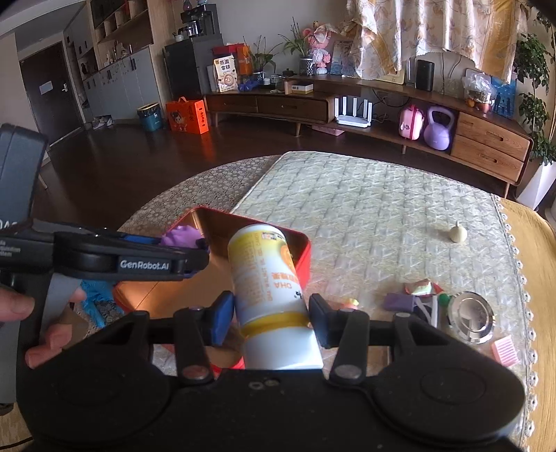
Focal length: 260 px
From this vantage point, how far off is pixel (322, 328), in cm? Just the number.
10.2

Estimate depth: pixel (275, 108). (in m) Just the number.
1.756

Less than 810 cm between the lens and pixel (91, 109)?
yes

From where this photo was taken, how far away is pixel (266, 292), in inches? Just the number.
5.1

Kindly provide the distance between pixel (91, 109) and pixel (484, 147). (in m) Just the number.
5.423

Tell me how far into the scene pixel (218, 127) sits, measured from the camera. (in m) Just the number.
2.219

